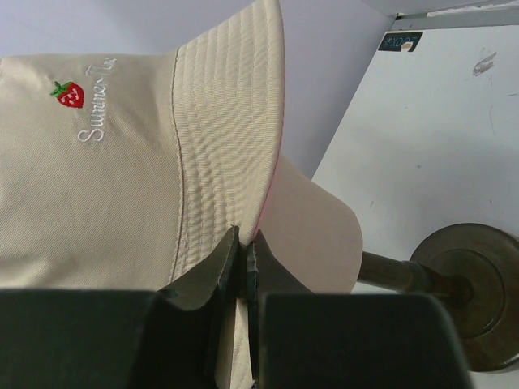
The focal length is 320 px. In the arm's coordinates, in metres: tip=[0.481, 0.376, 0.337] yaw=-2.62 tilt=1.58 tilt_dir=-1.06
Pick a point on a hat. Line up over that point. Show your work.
Hat: pixel (97, 194)
Where the gripper would land: (246, 234)
Error right in the image ≈ -0.022 m
Error up in the image ≈ 0.014 m
Image right, in the arm's axes = (cos(yaw), sin(yaw)) = (cos(-2.62), sin(-2.62)) = (-0.867, -0.498)
Image up, in the arm's axes = (-sin(yaw), cos(yaw)) = (0.498, -0.867)
Move = error right × image right + error up × image up = -0.022 × (-0.867, -0.498) + 0.014 × (0.498, -0.867) = (0.026, -0.001) m
Target = tip + move = (0.481, 0.376) + (0.026, -0.001) = (0.507, 0.375) m
Distance to move = √(0.026² + (-0.001)²) = 0.026 m
Lined up before the move (within 0.02 m)? 0.026 ≥ 0.02, so no
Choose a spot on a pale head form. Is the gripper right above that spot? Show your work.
Pale head form: pixel (312, 235)
Where the gripper would land: (246, 234)
Error right in the image ≈ -0.018 m (measured in the arm's xy plane; from this camera angle, the point appears right of the landing spot)
Error up in the image ≈ 0.027 m
Image right, in the arm's axes = (cos(yaw), sin(yaw)) = (cos(-2.62), sin(-2.62)) = (-0.867, -0.498)
Image up, in the arm's axes = (-sin(yaw), cos(yaw)) = (0.498, -0.867)
Move = error right × image right + error up × image up = -0.018 × (-0.867, -0.498) + 0.027 × (0.498, -0.867) = (0.029, -0.014) m
Target = tip + move = (0.481, 0.376) + (0.029, -0.014) = (0.510, 0.362) m
Distance to move = √(0.029² + (-0.014)²) = 0.032 m
Lined up (within 0.02 m)? 0.032 ≥ 0.02, so no
